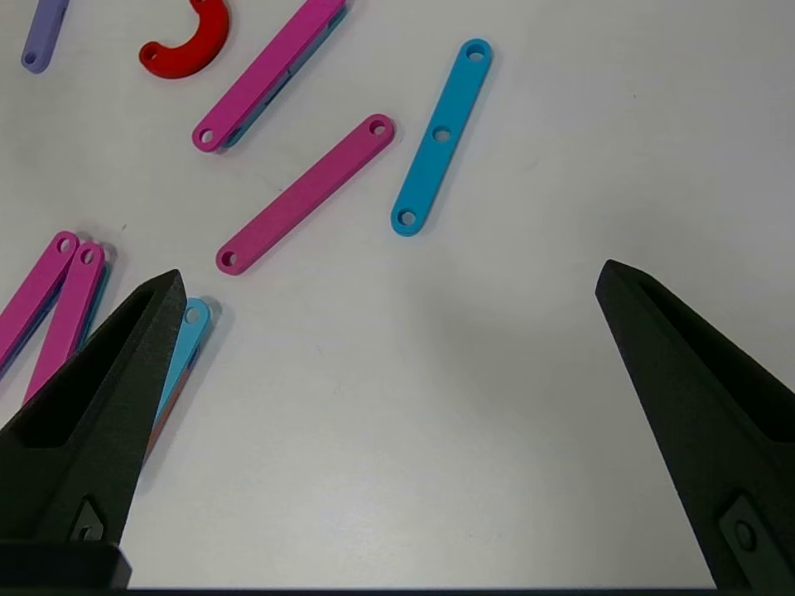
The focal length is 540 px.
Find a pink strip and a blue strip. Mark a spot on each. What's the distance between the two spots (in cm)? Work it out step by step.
Pink strip: at (358, 147), depth ≈ 30.2 cm
Blue strip: at (410, 212), depth ≈ 29.2 cm
Gap in the image plane ≈ 4.7 cm
Depth gap = 30.2 - 29.2 = 1.0 cm
Distance = √(gap in the image plane² + depth gap²) = √(4.7² + 1.0²) = 4.8 cm
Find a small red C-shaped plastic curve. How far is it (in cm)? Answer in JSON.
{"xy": [171, 63], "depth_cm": 34.4}
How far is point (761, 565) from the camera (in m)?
0.073
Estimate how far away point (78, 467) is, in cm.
7.6
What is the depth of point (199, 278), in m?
0.318
